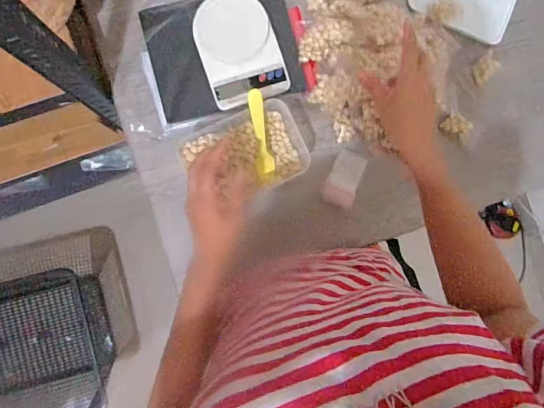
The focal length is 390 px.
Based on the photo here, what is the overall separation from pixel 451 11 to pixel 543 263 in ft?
3.662

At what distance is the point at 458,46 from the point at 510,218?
0.969 meters

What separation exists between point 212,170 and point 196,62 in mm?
303

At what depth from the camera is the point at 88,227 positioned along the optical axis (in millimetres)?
1395

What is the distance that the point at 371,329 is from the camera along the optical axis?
308 mm

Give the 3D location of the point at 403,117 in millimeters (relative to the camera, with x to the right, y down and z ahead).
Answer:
(227, -149, 680)

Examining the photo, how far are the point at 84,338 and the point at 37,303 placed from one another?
0.653ft

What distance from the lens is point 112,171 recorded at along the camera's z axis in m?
1.341

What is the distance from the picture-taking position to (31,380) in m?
1.336

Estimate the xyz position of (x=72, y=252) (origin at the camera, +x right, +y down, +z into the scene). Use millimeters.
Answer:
(-706, 172, 1389)

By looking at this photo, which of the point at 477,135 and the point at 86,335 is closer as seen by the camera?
the point at 477,135

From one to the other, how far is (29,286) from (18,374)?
295 mm

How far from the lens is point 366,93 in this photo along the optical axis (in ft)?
2.202

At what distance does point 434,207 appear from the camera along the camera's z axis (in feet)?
1.564

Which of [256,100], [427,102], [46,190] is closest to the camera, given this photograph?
[256,100]

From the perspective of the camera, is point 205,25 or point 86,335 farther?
point 86,335

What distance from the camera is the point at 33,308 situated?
134.7 centimetres

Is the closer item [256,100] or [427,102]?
[256,100]

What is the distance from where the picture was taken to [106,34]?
0.687m

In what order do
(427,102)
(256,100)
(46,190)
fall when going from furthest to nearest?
(46,190)
(427,102)
(256,100)

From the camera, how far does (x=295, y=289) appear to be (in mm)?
428

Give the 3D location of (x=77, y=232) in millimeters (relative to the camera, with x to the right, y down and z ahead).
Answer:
(-686, 101, 1388)

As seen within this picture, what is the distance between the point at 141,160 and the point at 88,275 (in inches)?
35.42
